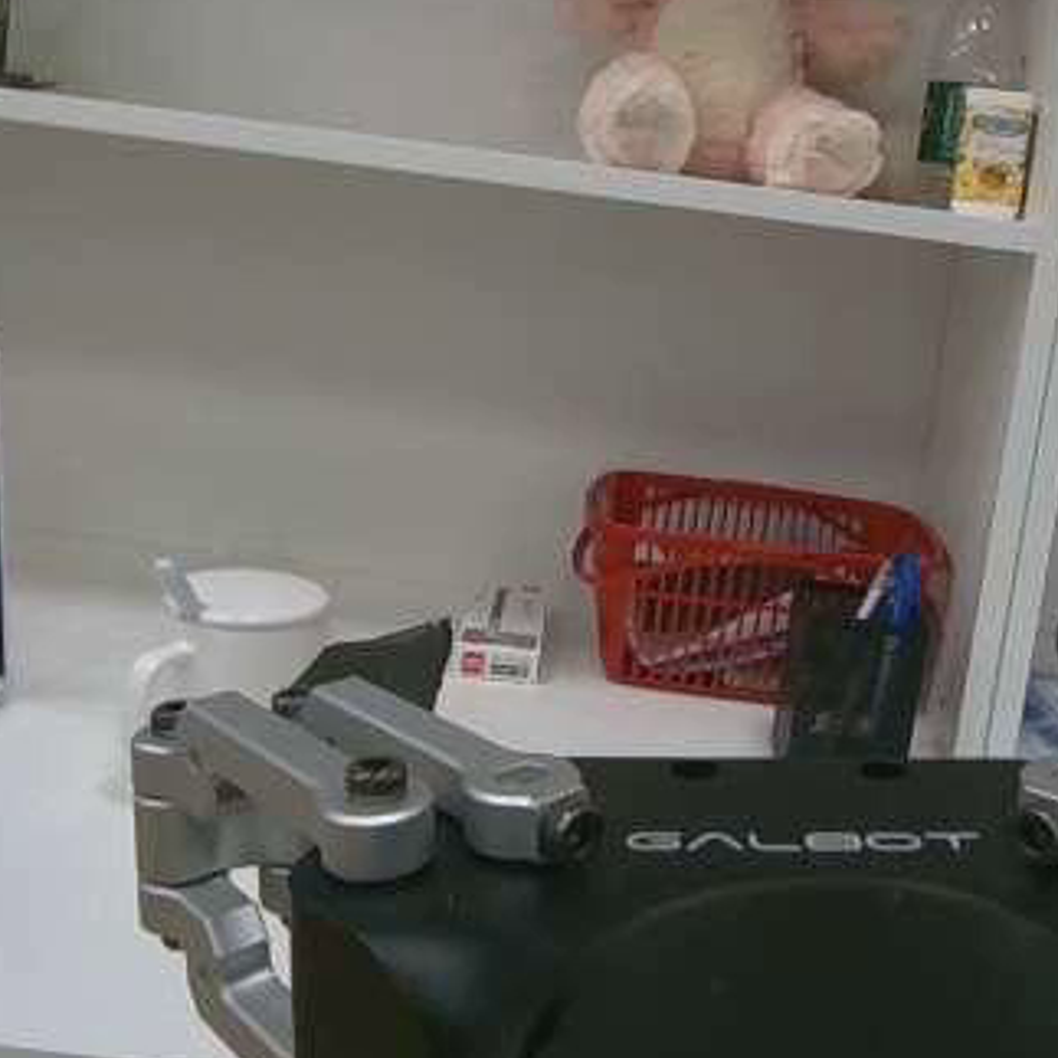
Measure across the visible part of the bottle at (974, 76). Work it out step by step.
True size: about 6.0 cm
Endpoints: (931, 63), (1019, 90)
Size in pixels = sqrt((1019 - 931)^2 + (90 - 63)^2) = 92 px
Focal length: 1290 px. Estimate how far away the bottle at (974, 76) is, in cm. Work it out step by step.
Depth = focal length * true size / size in pixels = 1290 * 6.0 / 92 = 84.1 cm
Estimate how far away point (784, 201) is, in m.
0.760
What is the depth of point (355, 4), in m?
0.985
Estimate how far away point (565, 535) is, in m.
1.035
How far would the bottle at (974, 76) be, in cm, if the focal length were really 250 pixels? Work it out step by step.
Depth = focal length * true size / size in pixels = 250 * 6.0 / 92 = 16.3 cm
